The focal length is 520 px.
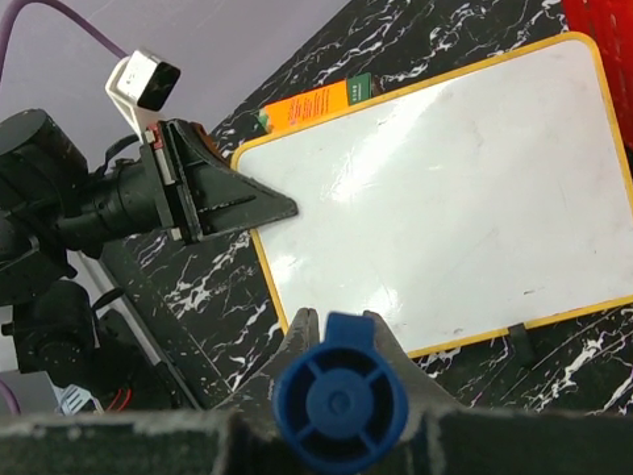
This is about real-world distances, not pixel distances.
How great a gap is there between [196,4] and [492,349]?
637mm

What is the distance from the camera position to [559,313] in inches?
14.94

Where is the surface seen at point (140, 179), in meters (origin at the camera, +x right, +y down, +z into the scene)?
(-0.143, -0.047, 0.430)

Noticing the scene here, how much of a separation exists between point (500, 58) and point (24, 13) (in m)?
0.588

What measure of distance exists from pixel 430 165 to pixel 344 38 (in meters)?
0.480

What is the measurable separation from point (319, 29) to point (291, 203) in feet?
1.768

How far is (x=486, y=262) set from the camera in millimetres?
394

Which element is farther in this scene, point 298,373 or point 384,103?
point 384,103

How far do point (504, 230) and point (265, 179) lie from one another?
0.198 metres

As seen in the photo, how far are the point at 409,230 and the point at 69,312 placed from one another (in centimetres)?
33.7

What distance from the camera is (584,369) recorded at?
38.0 centimetres

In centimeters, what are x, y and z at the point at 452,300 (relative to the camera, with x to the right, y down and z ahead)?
(10.9, 5.1, 40.7)

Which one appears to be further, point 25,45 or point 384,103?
point 25,45

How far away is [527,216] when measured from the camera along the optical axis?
14.99 inches

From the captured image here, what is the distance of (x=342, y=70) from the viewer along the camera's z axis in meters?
0.758

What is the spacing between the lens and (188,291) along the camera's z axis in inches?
25.10

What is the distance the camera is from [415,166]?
0.403 metres

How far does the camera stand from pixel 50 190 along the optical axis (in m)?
0.420

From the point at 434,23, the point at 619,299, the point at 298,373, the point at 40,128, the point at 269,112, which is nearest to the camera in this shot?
the point at 298,373

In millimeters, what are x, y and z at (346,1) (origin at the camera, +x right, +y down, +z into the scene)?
(52, -393, 872)

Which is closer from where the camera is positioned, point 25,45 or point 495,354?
point 495,354

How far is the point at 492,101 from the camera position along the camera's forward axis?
1.246ft

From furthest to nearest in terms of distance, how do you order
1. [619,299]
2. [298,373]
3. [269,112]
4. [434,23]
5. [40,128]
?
[434,23] → [269,112] → [40,128] → [619,299] → [298,373]
